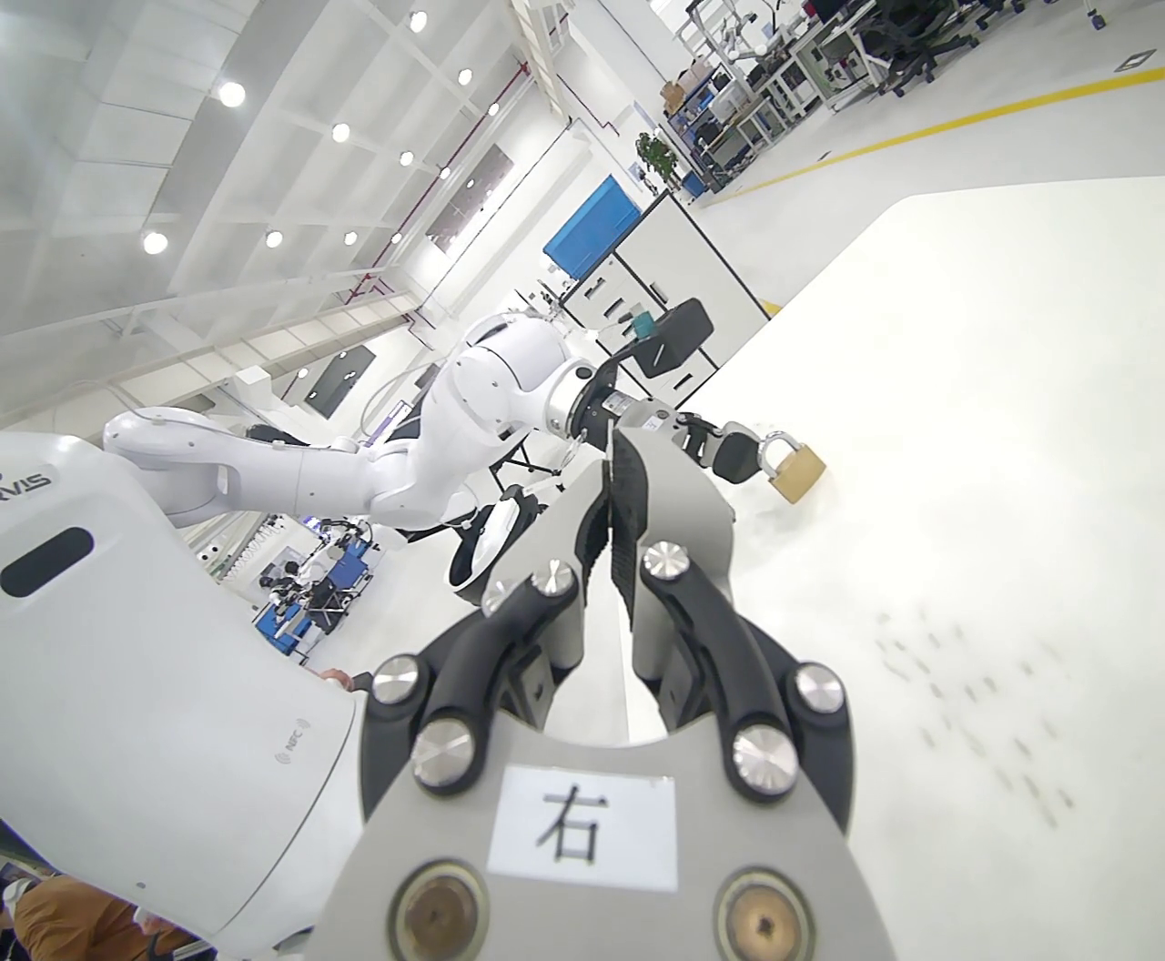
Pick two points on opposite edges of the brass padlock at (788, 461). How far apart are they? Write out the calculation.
Actual size ≈ 4.2 cm
Endpoints: (770, 480), (805, 445)
Size in pixels = √((805 − 770)² + (480 − 445)²) = 49 px
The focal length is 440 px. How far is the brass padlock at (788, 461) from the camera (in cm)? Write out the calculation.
Distance = focal length × actual size / size in pixels = 440 × 4.2 / 49 = 37.7 cm
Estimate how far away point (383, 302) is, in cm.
572.0
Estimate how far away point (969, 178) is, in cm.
179.9
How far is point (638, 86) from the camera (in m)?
4.338
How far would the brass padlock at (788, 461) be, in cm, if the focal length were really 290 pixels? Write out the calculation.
Distance = focal length × actual size / size in pixels = 290 × 4.2 / 49 = 24.9 cm
